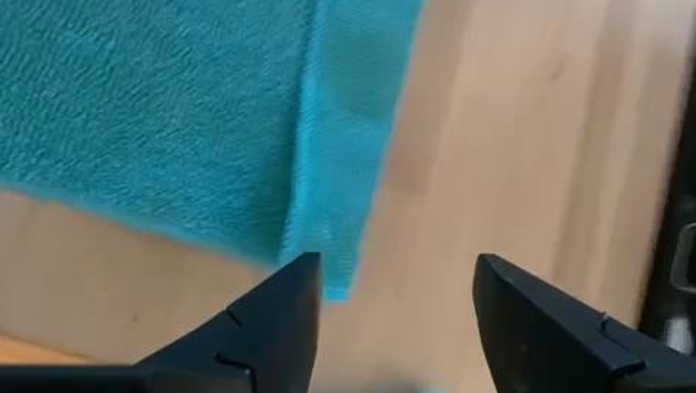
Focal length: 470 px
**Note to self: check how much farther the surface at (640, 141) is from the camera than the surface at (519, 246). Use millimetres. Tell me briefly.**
I'd say 43 millimetres.

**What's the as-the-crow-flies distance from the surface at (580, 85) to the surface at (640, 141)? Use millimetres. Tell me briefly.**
Close to 66 millimetres.

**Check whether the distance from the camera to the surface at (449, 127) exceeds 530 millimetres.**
No

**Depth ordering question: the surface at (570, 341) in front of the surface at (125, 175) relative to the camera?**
Yes

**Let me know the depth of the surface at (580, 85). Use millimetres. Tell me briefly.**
Depth: 260 millimetres.

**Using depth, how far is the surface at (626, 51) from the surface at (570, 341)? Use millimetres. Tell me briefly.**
roughly 276 millimetres

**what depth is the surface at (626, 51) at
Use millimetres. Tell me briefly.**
I'd estimate 278 millimetres.

